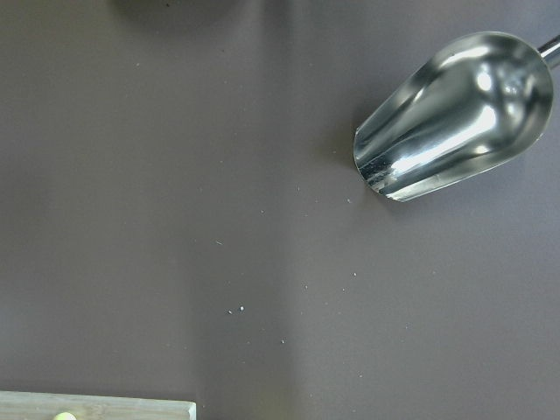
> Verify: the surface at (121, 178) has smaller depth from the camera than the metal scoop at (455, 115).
No.
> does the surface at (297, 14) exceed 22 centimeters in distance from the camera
Yes.
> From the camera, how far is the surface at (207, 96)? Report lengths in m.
Approximately 0.356 meters.
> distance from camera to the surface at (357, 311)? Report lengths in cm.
Approximately 34.5 centimeters.
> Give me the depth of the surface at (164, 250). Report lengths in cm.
Approximately 36.0 centimeters.
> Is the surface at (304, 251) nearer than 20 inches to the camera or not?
Yes.
